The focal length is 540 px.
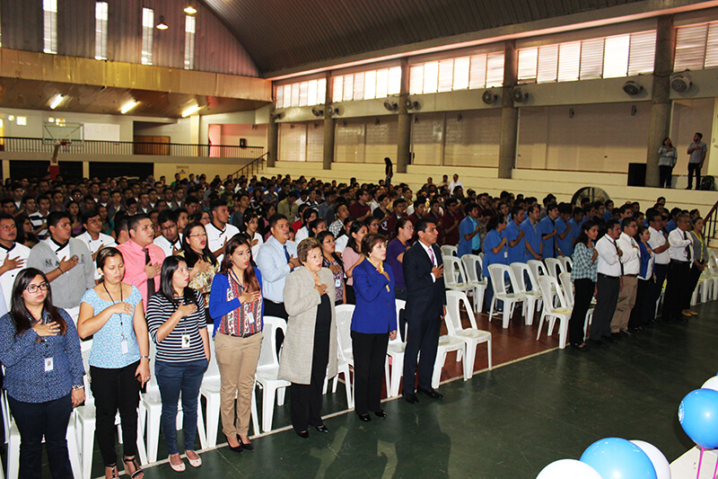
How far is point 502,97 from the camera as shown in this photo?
17734 mm

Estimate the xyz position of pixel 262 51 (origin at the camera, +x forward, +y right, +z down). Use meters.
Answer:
(27.25, -4.84, -9.42)

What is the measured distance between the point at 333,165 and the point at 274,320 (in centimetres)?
2091

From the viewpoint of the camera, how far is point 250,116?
3105cm

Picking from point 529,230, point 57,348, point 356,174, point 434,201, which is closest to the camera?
point 57,348

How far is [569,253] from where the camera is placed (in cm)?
978

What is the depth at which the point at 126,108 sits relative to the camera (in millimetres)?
28781

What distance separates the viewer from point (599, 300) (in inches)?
277

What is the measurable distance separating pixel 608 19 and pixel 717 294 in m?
8.18

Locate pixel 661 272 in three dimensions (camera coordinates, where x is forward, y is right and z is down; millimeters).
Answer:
(8258, 4609, 505)

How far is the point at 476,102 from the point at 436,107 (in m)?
1.89

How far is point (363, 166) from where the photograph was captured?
2367 cm

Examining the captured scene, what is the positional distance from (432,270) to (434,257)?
227 mm

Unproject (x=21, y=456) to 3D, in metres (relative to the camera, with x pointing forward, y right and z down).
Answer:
(3.23, -2.00, 1.29)

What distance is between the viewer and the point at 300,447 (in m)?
4.23

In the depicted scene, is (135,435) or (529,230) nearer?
(135,435)

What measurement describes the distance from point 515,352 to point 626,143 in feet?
40.6

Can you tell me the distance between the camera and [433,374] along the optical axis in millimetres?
5484

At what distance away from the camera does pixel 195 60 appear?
26203mm

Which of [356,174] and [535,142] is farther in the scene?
[356,174]

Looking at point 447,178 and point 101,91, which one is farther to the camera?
point 101,91

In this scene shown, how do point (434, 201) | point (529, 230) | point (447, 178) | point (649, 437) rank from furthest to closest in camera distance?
1. point (447, 178)
2. point (434, 201)
3. point (529, 230)
4. point (649, 437)

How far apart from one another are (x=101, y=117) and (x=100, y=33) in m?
8.28
